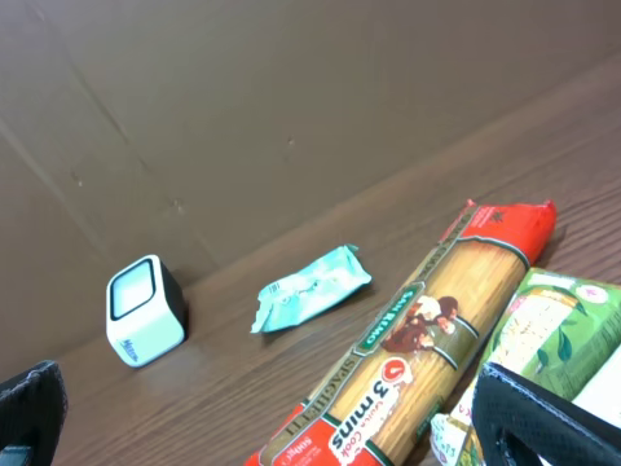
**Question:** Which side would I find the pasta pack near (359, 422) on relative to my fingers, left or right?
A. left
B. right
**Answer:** B. right

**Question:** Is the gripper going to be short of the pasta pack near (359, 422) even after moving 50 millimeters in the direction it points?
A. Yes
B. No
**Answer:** A. Yes

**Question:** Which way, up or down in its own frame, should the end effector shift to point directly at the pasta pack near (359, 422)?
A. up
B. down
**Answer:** B. down

